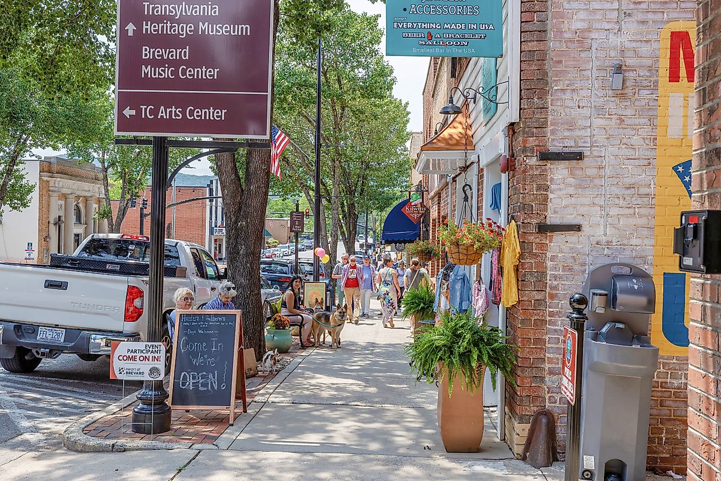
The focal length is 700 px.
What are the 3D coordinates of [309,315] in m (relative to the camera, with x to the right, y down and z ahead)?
(-1.03, 1.51, 14.02)

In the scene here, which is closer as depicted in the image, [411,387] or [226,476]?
[226,476]

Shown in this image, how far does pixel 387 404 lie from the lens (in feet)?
28.1

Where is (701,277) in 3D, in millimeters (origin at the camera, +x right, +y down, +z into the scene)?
(1456, 156, 2988)

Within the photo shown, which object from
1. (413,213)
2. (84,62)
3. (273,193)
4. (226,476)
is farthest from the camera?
(273,193)

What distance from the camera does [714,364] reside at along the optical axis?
110 inches

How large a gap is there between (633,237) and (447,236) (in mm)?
1753

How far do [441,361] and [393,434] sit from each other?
1037 millimetres

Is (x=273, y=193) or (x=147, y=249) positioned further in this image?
(x=273, y=193)

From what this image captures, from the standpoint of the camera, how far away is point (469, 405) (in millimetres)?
6584

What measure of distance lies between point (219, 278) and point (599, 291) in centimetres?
892

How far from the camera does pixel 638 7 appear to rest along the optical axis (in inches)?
248

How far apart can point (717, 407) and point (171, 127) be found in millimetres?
5580

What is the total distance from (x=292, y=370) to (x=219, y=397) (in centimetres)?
357

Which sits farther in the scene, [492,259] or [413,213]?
[413,213]

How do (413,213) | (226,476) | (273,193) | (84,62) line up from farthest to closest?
1. (273,193)
2. (413,213)
3. (84,62)
4. (226,476)

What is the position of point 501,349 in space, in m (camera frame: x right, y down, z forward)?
(1.32, 1.02, 6.54)

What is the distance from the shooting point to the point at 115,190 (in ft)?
203

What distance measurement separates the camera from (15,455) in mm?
6233

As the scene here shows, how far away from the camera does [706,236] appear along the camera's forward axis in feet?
8.81

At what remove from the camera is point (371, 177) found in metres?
39.3

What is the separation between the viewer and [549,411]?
245 inches

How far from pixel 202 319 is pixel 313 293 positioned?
10.2 metres
